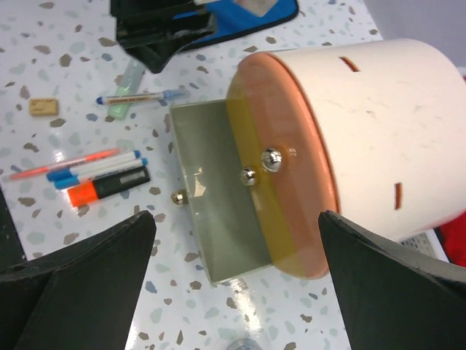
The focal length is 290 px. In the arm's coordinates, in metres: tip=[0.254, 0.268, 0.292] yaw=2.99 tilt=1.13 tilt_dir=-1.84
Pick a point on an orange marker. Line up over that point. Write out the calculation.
Orange marker: pixel (100, 154)
Where the gripper would land: (192, 236)
Offset right in the picture ≈ -0.132 m
Offset up in the picture ≈ 0.110 m
Picture right, in the arm's axes = (cos(yaw), sin(yaw)) = (cos(2.99), sin(2.99)) = (-0.989, 0.151)
Picture up, in the arm's axes = (-sin(yaw), cos(yaw)) = (-0.151, -0.989)
Move = offset right × picture right + offset up × picture up = -0.132 × (-0.989, 0.151) + 0.110 × (-0.151, -0.989) = (0.114, -0.129) m
Target = tip + move = (0.254, 0.268) + (0.114, -0.129) = (0.368, 0.139) m
Distance to move = √(0.114² + (-0.129)²) = 0.172 m
Lined up before the move (within 0.02 m)? 0.172 ≥ 0.02, so no
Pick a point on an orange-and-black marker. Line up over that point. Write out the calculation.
Orange-and-black marker: pixel (103, 187)
Where the gripper would land: (192, 236)
Offset right in the picture ≈ -0.123 m
Offset up in the picture ≈ 0.063 m
Picture right, in the arm's axes = (cos(yaw), sin(yaw)) = (cos(2.99), sin(2.99)) = (-0.989, 0.151)
Picture up, in the arm's axes = (-sin(yaw), cos(yaw)) = (-0.151, -0.989)
Move = offset right × picture right + offset up × picture up = -0.123 × (-0.989, 0.151) + 0.063 × (-0.151, -0.989) = (0.112, -0.081) m
Target = tip + move = (0.254, 0.268) + (0.112, -0.081) = (0.366, 0.187) m
Distance to move = √(0.112² + (-0.081)²) = 0.138 m
Lined up before the move (within 0.02 m)? 0.138 ≥ 0.02, so no
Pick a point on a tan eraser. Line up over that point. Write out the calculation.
Tan eraser: pixel (41, 107)
Where the gripper would land: (192, 236)
Offset right in the picture ≈ -0.214 m
Offset up in the picture ≈ 0.171 m
Picture right, in the arm's axes = (cos(yaw), sin(yaw)) = (cos(2.99), sin(2.99)) = (-0.989, 0.151)
Picture up, in the arm's axes = (-sin(yaw), cos(yaw)) = (-0.151, -0.989)
Move = offset right × picture right + offset up × picture up = -0.214 × (-0.989, 0.151) + 0.171 × (-0.151, -0.989) = (0.186, -0.201) m
Target = tip + move = (0.254, 0.268) + (0.186, -0.201) = (0.440, 0.067) m
Distance to move = √(0.186² + (-0.201)²) = 0.274 m
Lined up before the move (within 0.02 m)? 0.274 ≥ 0.02, so no
